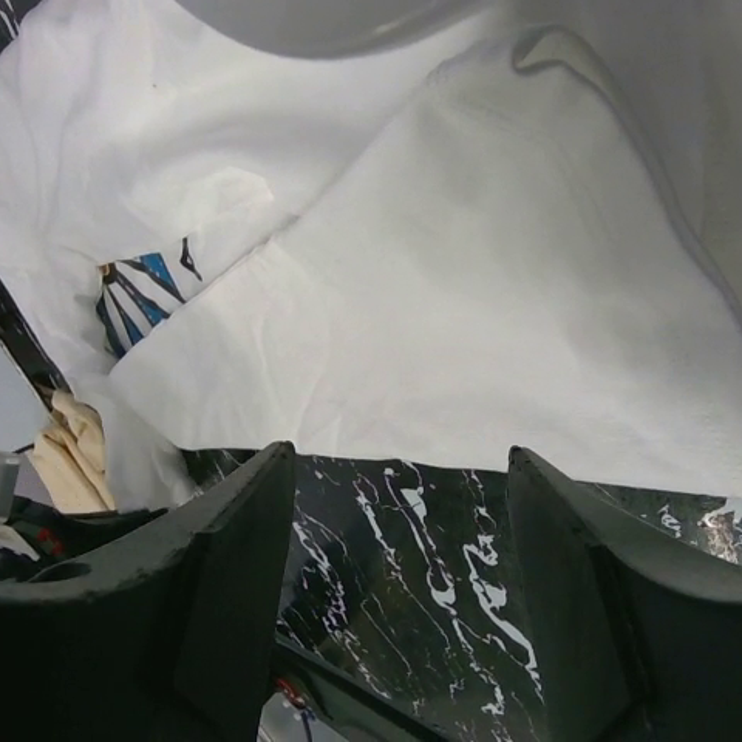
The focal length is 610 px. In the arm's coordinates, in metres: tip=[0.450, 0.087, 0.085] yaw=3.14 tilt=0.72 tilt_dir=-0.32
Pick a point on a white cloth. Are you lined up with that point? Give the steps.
White cloth: at (513, 316)
Where the gripper would land if lowered straight down: (540, 332)
Offset right in the image ≈ -0.010 m
Offset up in the image ≈ 0.002 m
Image right, in the arm's axes = (cos(yaw), sin(yaw)) = (cos(3.14), sin(3.14)) = (-1.000, 0.002)
Image up, in the arm's axes = (-sin(yaw), cos(yaw)) = (-0.002, -1.000)
Move = offset right * image right + offset up * image up = -0.010 * (-1.000, 0.002) + 0.002 * (-0.002, -1.000) = (0.010, -0.002) m
New position = tip + move = (0.450, 0.087) + (0.010, -0.002) = (0.460, 0.085) m
Length of the move = sqrt(0.010^2 + (-0.002)^2) = 0.010 m
Lined up (within 0.02 m)? 0.010 < 0.02, so yes
